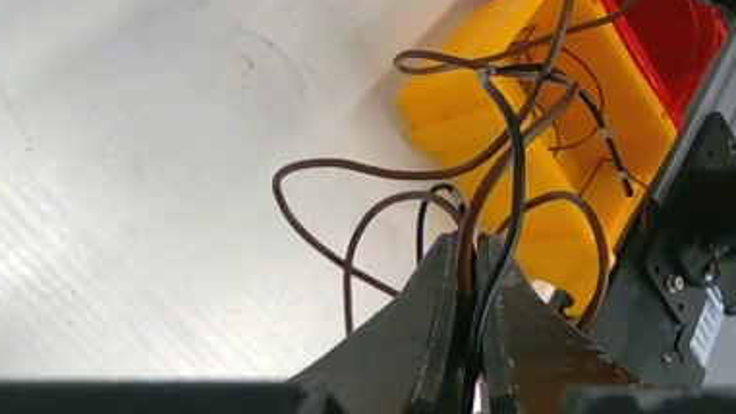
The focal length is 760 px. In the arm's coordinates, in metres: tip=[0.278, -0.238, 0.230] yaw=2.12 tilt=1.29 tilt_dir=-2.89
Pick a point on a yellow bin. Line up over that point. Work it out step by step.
Yellow bin: pixel (454, 120)
Where the gripper would land: (87, 314)
Gap right in the image: about 0.157 m
Gap up in the image: about 0.108 m
Image right, in the arm's axes = (cos(yaw), sin(yaw)) = (cos(2.12), sin(2.12)) = (-0.522, 0.853)
Image up, in the arm's axes = (-sin(yaw), cos(yaw)) = (-0.853, -0.522)
Move = gap right * image right + gap up * image up = 0.157 * (-0.522, 0.853) + 0.108 * (-0.853, -0.522) = (-0.174, 0.078) m
Target = tip + move = (0.278, -0.238) + (-0.174, 0.078) = (0.104, -0.160) m
Length of the move = sqrt((-0.174)^2 + 0.078^2) = 0.191 m
Lined up before moving (within 0.02 m)? 0.191 >= 0.02, so no
